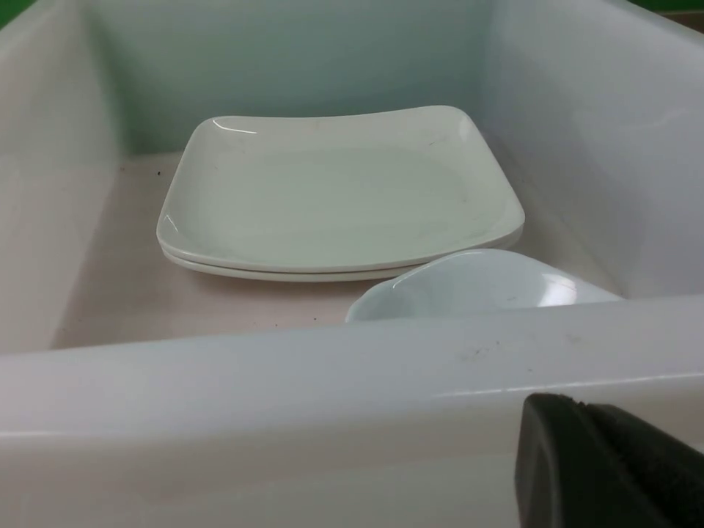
Prompt: If I drew a straight line from the surface at (x=333, y=95) to the surface at (x=69, y=429), how long would it be?
Response: 49.4 cm

Prompt: If I drew a straight line from the surface at (x=26, y=347) to the surface at (x=112, y=115), how long would it be?
Response: 27.2 cm

Prompt: If I drew a straight line from the surface at (x=398, y=125) to the surface at (x=122, y=500), how long would it be?
Response: 47.2 cm

Prompt: Which has more distance from the camera: the surface at (x=122, y=500) or the surface at (x=26, y=347)?
Response: the surface at (x=26, y=347)

Prompt: Which one is more in the foreground, the surface at (x=69, y=429) or the surface at (x=333, y=95)?
Response: the surface at (x=69, y=429)

Prompt: As seen in the photo, which lies farther from the camera: the surface at (x=689, y=118) or the surface at (x=112, y=115)?
Response: the surface at (x=112, y=115)

Prompt: Depth of the surface at (x=398, y=125) from the viewer?
Response: 57.6 cm

